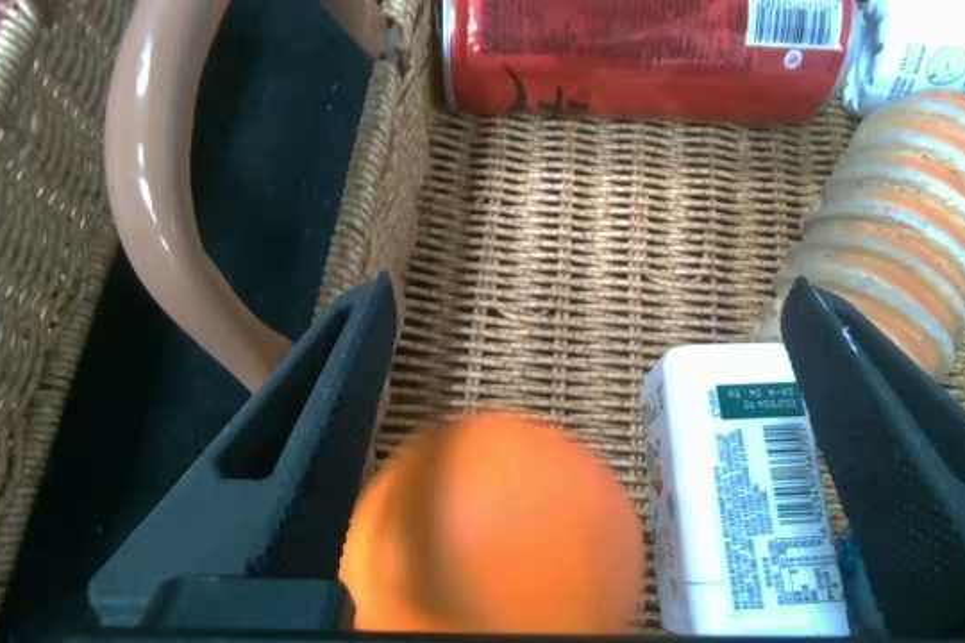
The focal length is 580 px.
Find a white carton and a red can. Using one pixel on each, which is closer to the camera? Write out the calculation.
White carton: pixel (749, 579), depth ~ 14.7 cm
Red can: pixel (740, 61), depth ~ 20.6 cm
Compare the depths: 14.7 < 20.6
Answer: white carton
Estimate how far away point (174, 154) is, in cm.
9.7
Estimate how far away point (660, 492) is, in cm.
17.2
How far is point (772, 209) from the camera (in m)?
0.24
